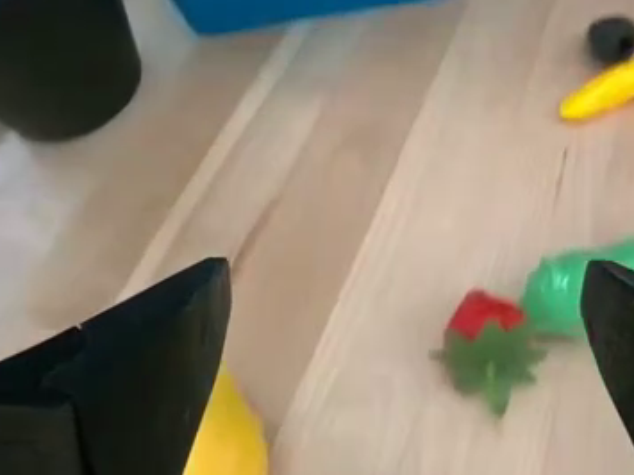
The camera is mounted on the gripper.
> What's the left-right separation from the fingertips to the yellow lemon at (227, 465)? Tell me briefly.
I'd say 1.9 inches left.
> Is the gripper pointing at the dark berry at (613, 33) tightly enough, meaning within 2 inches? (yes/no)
no
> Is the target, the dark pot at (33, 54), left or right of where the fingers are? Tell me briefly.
Left, that's it.
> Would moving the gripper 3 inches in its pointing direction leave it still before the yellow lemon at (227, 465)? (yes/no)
no
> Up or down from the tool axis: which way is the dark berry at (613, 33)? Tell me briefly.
You'd move up.
